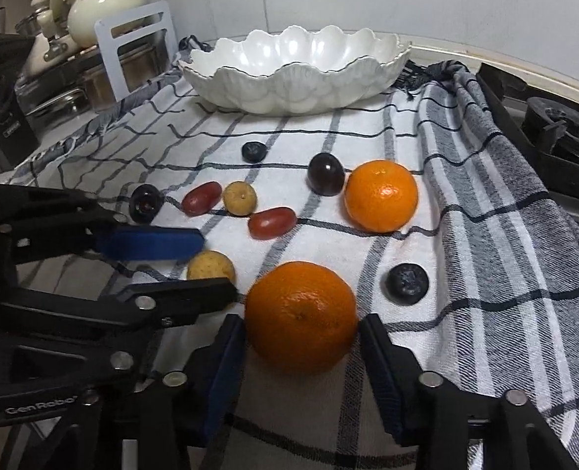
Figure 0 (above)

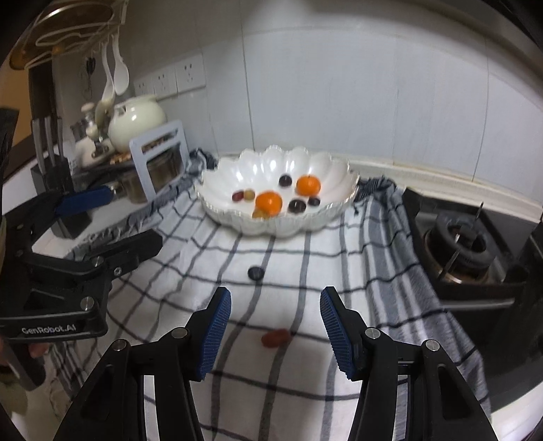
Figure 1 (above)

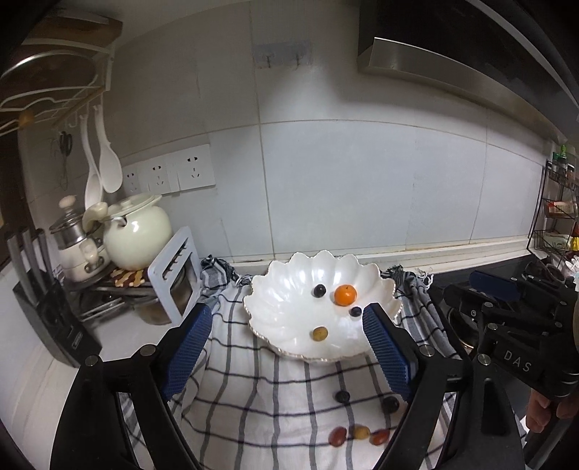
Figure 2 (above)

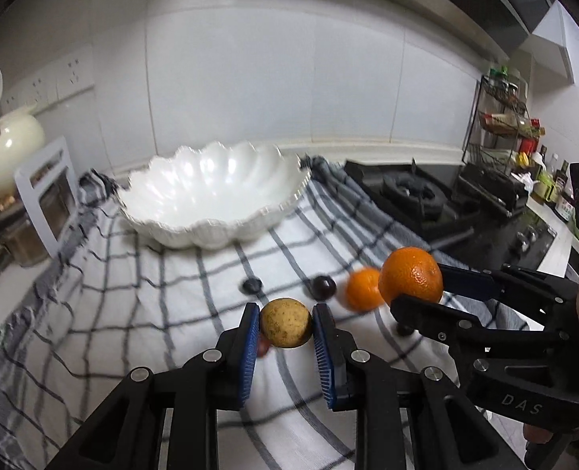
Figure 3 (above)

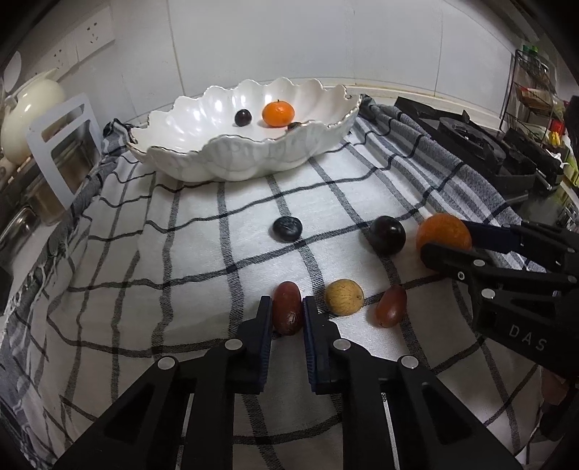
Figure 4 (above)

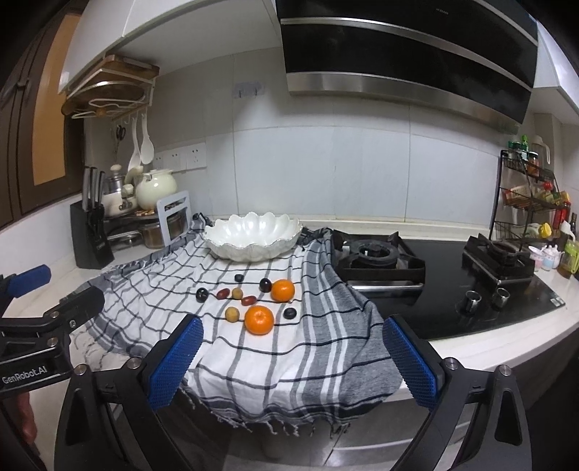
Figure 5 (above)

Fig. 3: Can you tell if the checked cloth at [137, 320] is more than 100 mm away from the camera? Yep.
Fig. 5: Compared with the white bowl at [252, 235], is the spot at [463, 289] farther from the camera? Nope.
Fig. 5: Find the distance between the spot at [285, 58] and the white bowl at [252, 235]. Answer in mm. 550 mm.
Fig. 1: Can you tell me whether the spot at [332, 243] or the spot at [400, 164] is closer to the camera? The spot at [332, 243].
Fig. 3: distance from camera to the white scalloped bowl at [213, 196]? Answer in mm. 398 mm.
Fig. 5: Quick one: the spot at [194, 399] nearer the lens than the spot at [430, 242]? Yep.
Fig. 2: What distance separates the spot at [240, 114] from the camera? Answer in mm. 376 mm.
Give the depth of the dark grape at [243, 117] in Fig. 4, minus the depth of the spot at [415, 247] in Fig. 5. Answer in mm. -324 mm.
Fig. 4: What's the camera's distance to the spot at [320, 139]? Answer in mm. 172 mm.
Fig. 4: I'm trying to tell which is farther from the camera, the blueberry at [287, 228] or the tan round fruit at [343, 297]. The blueberry.
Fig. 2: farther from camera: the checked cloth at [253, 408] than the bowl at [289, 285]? Nope.
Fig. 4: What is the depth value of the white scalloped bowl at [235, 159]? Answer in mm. 156 mm.
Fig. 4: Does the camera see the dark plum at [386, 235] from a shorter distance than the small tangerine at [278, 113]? Yep.
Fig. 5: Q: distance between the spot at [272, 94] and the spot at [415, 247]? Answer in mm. 665 mm.
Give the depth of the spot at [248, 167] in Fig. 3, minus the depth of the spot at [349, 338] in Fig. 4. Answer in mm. 327 mm.
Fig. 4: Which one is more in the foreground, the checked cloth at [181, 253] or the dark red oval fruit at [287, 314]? The dark red oval fruit.
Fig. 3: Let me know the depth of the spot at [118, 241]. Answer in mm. 308 mm.
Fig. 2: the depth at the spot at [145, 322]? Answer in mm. 419 mm.
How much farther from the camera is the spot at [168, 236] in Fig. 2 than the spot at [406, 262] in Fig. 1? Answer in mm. 189 mm.
